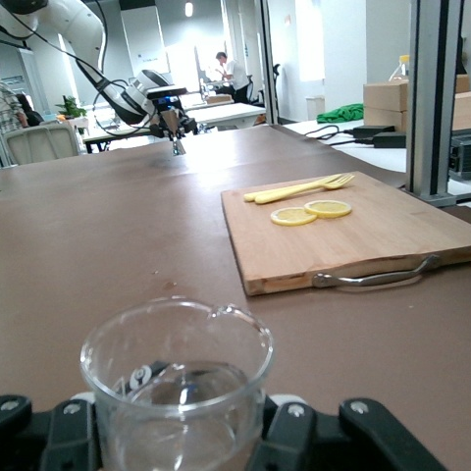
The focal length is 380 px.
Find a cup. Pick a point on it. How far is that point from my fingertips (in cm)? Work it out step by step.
Where the fingertips would meet: at (195, 375), depth: about 16.4 cm
Cup: at (175, 368), depth: about 15.9 cm
Forward = object depth - fingertip depth = 15.9 - 16.4 = -0.5 cm
Right of the fingertips: about -0.8 cm
Down from the fingertips: about -0.5 cm
Total distance = sqrt(forward^2 + right^2 + down^2) = sqrt((-0.5)^2 + (-0.8)^2 + (-0.5)^2) = 1.1 cm
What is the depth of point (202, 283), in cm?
38.4
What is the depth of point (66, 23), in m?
1.05
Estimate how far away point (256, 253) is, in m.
0.39
